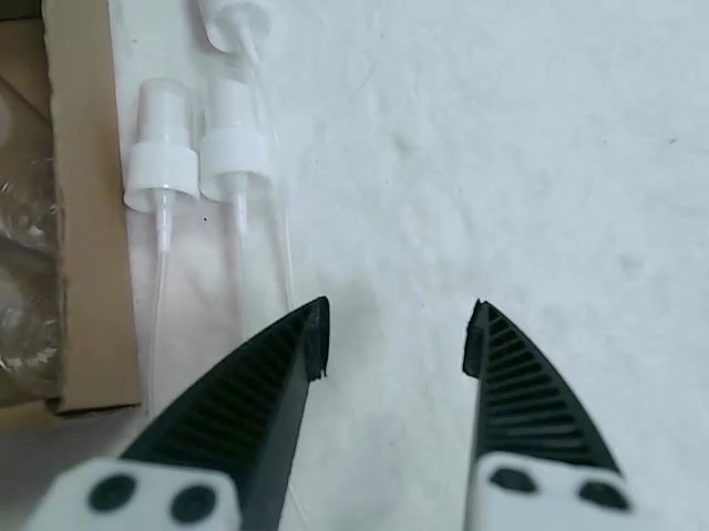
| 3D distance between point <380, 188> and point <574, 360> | 9.0 cm |
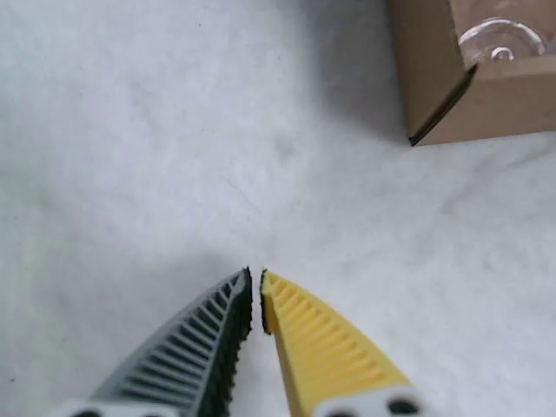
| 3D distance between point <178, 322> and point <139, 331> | 6.3 cm |
